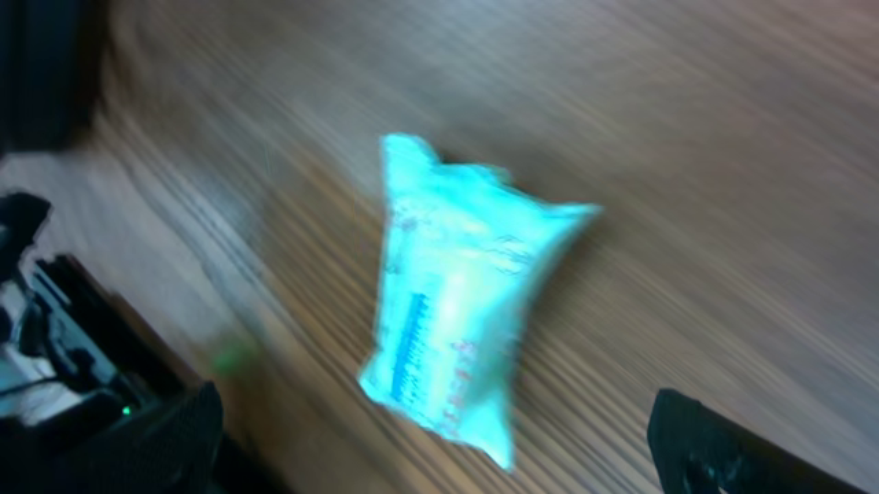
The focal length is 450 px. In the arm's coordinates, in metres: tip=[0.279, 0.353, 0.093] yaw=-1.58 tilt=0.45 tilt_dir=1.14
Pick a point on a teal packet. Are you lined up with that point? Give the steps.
Teal packet: pixel (477, 239)
Going straight down, the gripper lands at: (515, 300)
Offset right in the picture ≈ -0.014 m
Offset up in the picture ≈ 0.021 m
Picture right, in the arm's axes = (cos(yaw), sin(yaw)) = (cos(-1.58), sin(-1.58)) = (-0.009, -1.000)
Picture up, in the arm's axes = (-sin(yaw), cos(yaw)) = (1.000, -0.009)
Move = offset right × picture right + offset up × picture up = -0.014 × (-0.009, -1.000) + 0.021 × (1.000, -0.009) = (0.021, 0.014) m
New position = tip + move = (0.279, 0.353) + (0.021, 0.014) = (0.300, 0.367) m
Length of the move = √(0.021² + 0.014²) = 0.025 m
Lined up (within 0.02 m)? 0.025 ≥ 0.02, so no
